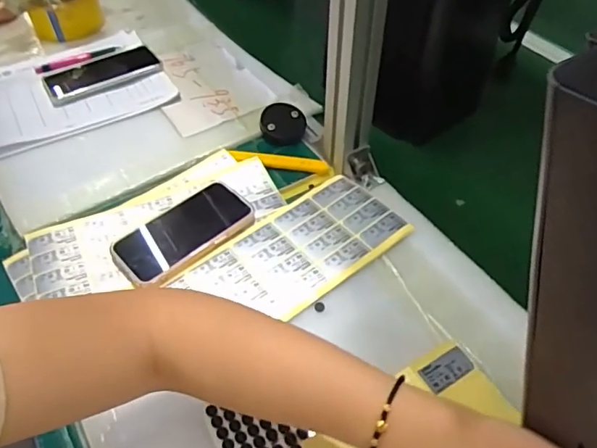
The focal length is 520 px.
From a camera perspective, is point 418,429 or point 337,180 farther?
point 337,180

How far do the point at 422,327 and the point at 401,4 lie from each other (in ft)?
1.275

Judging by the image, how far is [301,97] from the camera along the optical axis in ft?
2.365

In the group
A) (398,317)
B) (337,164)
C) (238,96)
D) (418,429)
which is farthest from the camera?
(238,96)

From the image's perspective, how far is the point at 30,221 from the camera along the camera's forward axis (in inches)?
22.75

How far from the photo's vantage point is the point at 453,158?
648mm

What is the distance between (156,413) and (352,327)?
0.189 m

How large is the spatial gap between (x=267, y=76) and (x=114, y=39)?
27.3 cm

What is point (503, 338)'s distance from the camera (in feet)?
1.621

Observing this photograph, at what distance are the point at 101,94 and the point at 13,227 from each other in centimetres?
25.4

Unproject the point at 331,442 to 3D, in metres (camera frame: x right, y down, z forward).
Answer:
(0.026, 0.175, 0.416)

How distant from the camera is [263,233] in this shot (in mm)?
568

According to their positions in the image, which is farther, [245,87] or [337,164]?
[245,87]

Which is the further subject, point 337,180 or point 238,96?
point 238,96

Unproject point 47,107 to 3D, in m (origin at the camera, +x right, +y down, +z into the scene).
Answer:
(-0.350, -0.162, 0.723)

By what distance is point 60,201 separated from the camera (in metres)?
0.602

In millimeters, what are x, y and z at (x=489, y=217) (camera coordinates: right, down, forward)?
(222, -7, 603)

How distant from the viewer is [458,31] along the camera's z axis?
0.644 meters

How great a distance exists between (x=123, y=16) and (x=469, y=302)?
750 mm

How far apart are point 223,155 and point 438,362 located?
35.8cm

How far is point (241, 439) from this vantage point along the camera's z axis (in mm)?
426

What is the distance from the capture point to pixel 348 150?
62.4cm

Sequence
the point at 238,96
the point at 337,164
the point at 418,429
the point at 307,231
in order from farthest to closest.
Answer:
the point at 238,96 > the point at 337,164 > the point at 307,231 > the point at 418,429
